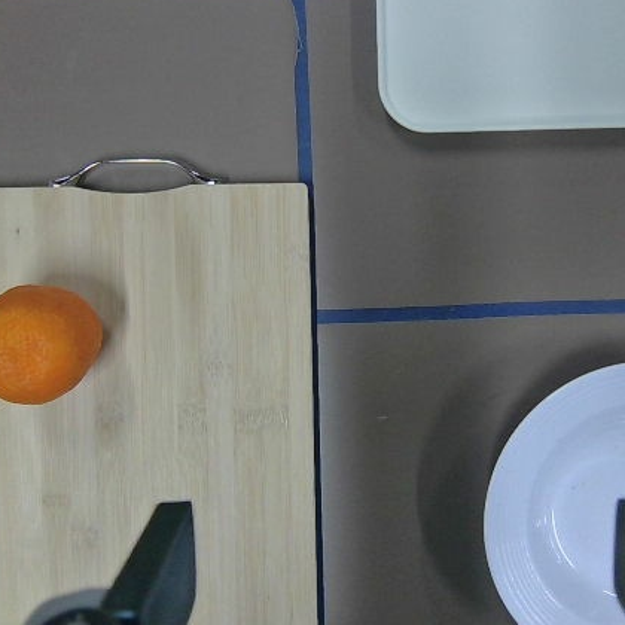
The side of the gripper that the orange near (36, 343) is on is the left.
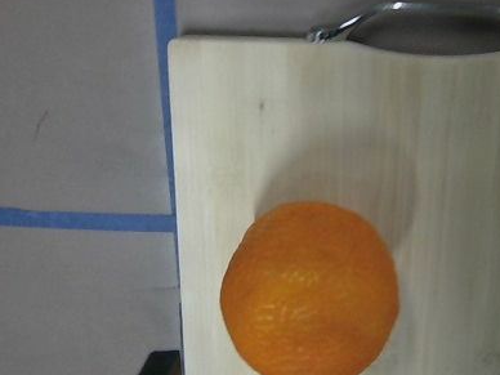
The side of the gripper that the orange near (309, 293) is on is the left.
